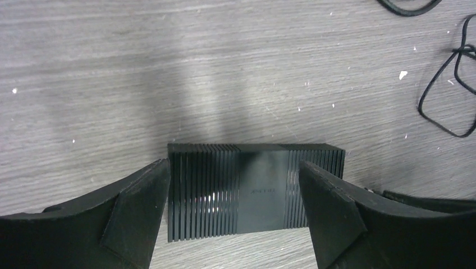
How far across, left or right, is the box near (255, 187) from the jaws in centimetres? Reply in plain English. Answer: Looks like 1.6 cm right.
